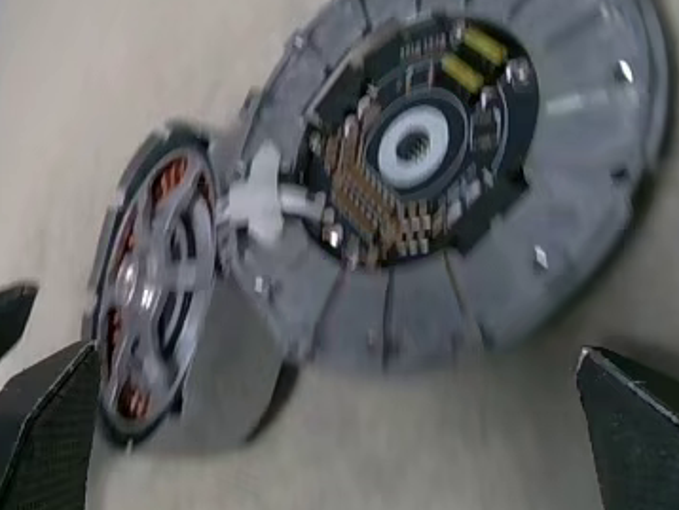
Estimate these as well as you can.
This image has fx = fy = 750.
the spot at [348, 491] distance from the lid at [459, 175] (cm): 7
more distant of the lid at [459, 175] / the spot at [128, 200]: spot at [128, 200]
camera depth of the spot at [319, 294] (cm): 14
estimated depth of the spot at [348, 491] (cm): 15
farther object (the spot at [623, 433] | the spot at [404, 152]): spot at [404, 152]
the spot at [332, 262] distance to camera (cm): 14
dist the spot at [404, 152] to the spot at [319, 294] (cm): 3
